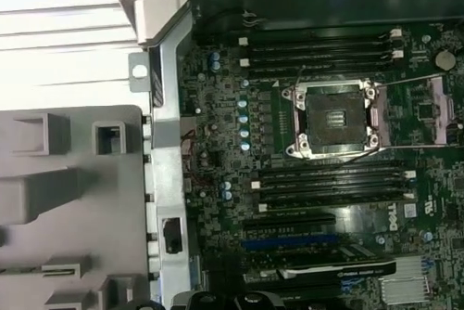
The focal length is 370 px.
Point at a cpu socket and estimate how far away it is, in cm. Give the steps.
Position in the image: (338, 114)
Edges: (293, 121), (382, 116)
Span in pixels = √((382 − 293)² + (121 − 116)²) = 89 px
Actual span ≈ 8.6 cm
Depth = focal length × actual span / span in pixels = 370 × 8.6 / 89 = 35.8 cm
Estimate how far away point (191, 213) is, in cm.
35.6
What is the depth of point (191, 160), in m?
0.350
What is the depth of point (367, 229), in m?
0.358
